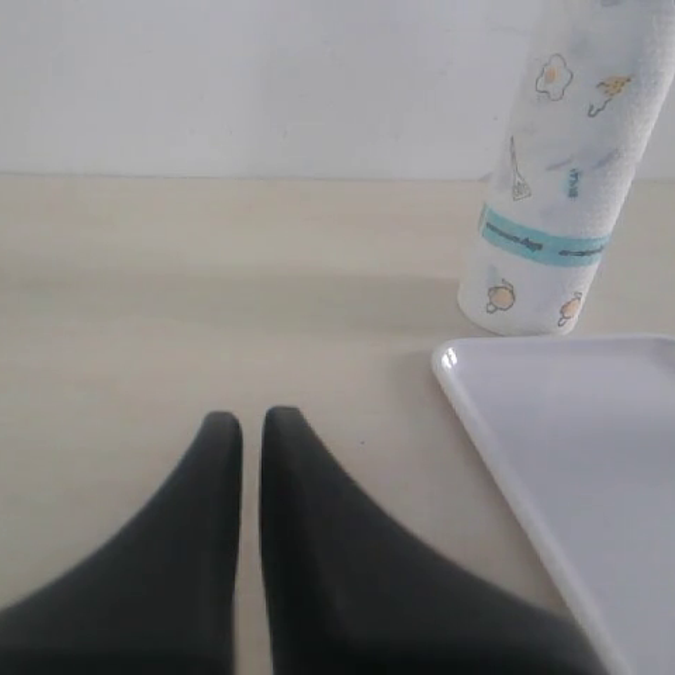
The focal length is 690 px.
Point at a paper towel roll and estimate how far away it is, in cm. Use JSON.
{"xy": [564, 183], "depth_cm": 41.8}
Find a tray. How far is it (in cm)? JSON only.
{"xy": [591, 478], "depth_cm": 35.4}
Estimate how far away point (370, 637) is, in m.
0.05
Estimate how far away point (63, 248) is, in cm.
53.4
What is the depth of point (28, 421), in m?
0.37
